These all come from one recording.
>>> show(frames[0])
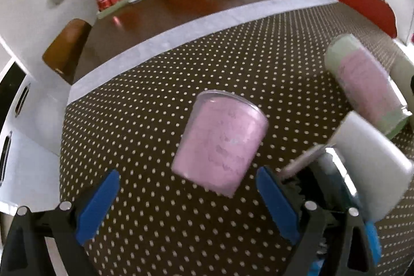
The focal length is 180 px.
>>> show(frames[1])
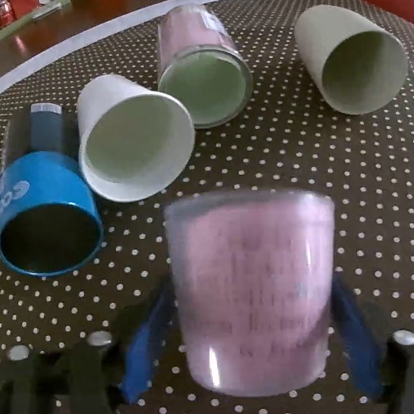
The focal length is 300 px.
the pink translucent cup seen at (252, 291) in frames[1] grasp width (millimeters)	52
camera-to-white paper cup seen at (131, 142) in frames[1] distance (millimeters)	180
